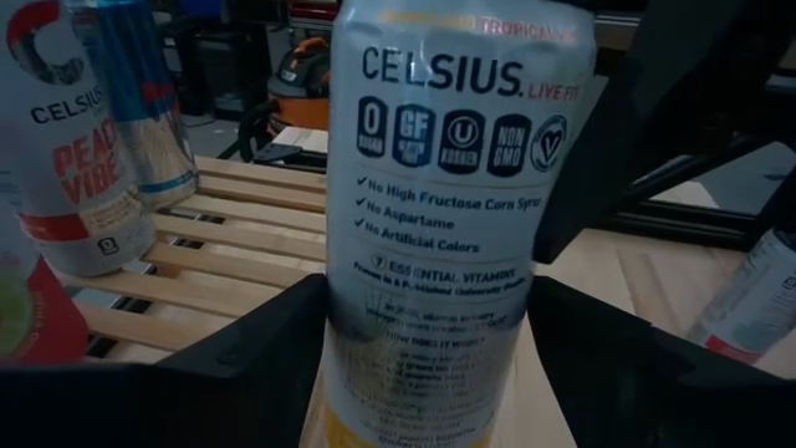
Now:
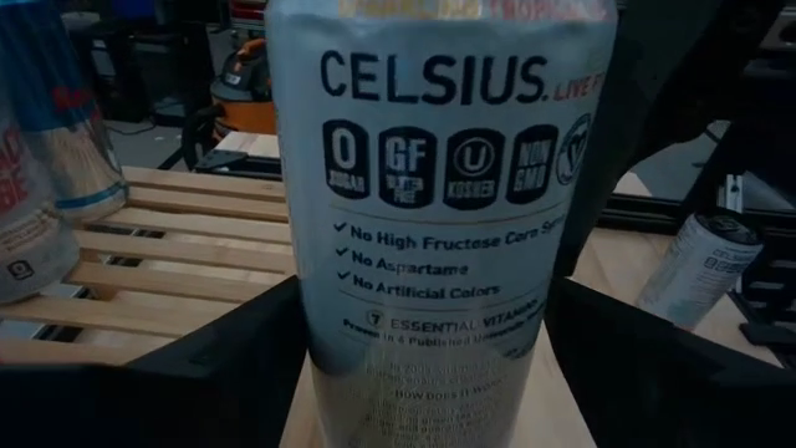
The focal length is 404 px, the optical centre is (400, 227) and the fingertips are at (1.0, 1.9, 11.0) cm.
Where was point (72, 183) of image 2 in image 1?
[152, 169]
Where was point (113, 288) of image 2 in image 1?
[179, 267]
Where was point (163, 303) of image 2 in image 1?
[221, 284]
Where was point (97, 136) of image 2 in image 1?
[175, 126]
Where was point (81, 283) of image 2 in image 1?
[154, 261]
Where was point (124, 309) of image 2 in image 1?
[188, 287]
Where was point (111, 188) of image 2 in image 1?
[184, 176]
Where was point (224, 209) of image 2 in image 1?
[280, 199]
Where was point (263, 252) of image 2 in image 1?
[312, 241]
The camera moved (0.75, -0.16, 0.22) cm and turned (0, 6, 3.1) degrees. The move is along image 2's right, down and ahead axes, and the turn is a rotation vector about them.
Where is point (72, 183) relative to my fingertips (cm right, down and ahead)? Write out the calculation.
Same point in image 1: (152, 169)
Lens distortion: small, but the point shifts too little to triangulate reliably
Depth by eye ≈ 25.0 cm
Right of the camera ≈ -20.6 cm
Down from the camera ≈ -2.8 cm
From the fingertips = (right, down, depth) - fingertips = (-20.6, -2.8, 25.0) - (1.0, 1.9, 11.0) = (-21.6, -4.7, 14.0) cm
Would the fingertips close on that exact spot? no
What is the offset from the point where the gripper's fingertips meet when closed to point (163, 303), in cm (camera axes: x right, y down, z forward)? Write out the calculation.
Same point in image 1: (221, 284)
Lens distortion: small
With the camera's turn undone = (221, 284) rotated by (0, -6, -3.1) degrees = (171, 298)
Shift in x = 171 - 163 = 8 px, too small to triangulate
Depth by eye ≈ 22.2 cm
Right of the camera ≈ -13.2 cm
Down from the camera ≈ 4.2 cm
From the fingertips = (right, down, depth) - fingertips = (-13.2, 4.2, 22.2) - (1.0, 1.9, 11.0) = (-14.2, 2.3, 11.2) cm
Would the fingertips close on that exact spot? no
